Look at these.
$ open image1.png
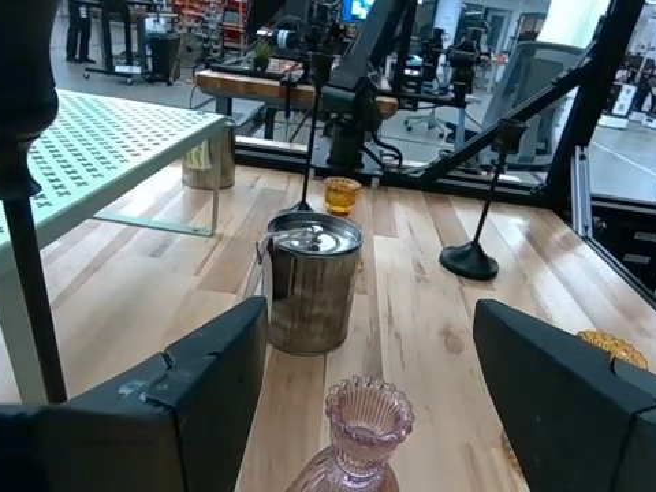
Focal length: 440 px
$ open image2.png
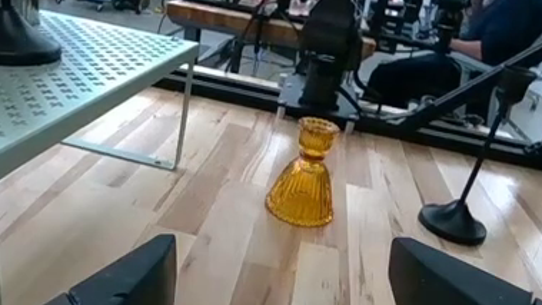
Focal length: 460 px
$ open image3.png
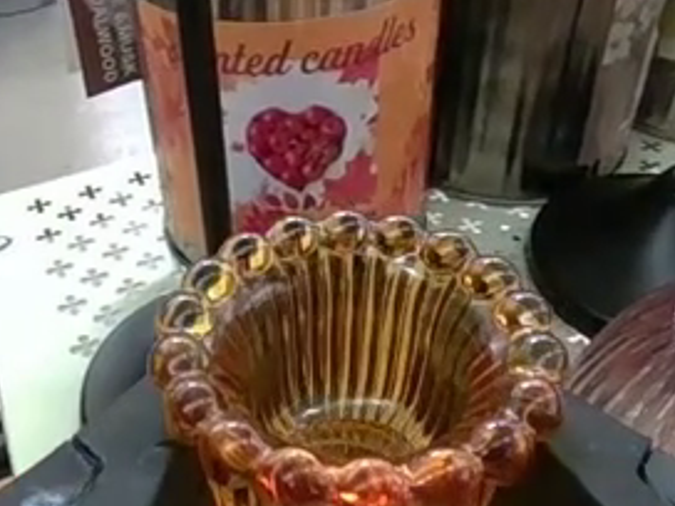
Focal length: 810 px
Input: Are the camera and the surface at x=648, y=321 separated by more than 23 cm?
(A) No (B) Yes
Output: (A)
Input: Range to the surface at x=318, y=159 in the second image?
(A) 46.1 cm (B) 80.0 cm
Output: (A)
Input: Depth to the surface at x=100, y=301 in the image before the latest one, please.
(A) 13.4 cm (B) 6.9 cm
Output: (B)
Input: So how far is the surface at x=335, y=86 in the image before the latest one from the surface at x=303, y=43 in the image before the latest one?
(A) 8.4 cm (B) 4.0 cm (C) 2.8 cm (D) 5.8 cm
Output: (A)
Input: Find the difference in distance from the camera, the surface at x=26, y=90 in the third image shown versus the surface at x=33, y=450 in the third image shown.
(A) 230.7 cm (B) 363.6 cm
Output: (A)
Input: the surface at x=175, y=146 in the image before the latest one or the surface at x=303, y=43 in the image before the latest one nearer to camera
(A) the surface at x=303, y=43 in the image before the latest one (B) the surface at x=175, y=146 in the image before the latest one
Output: (B)
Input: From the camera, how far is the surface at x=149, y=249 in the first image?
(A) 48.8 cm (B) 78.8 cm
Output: (A)
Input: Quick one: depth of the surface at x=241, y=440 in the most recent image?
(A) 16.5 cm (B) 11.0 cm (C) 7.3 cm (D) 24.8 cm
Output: (C)
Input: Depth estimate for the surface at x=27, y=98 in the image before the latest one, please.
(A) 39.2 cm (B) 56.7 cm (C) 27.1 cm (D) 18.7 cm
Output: (C)
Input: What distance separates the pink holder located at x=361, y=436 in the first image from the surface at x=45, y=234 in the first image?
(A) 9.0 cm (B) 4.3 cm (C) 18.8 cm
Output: (C)
